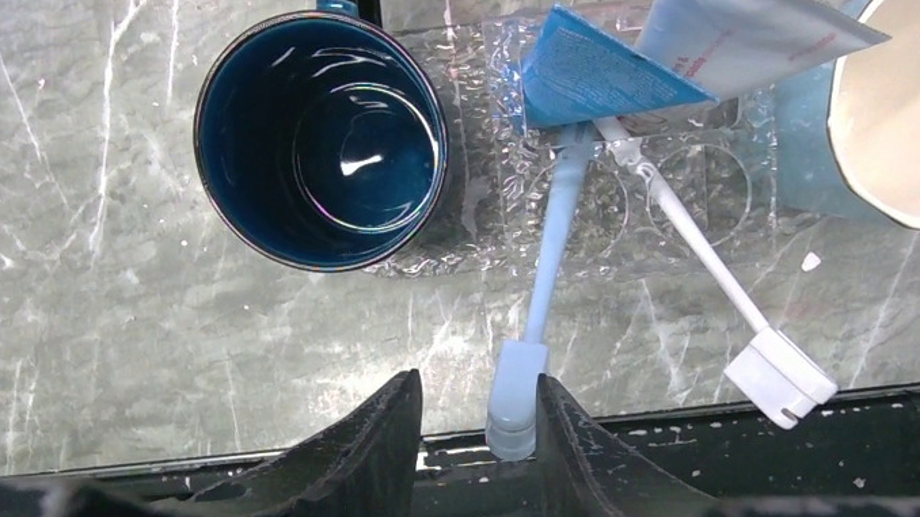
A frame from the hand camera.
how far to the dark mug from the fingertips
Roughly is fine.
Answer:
roughly 18 centimeters
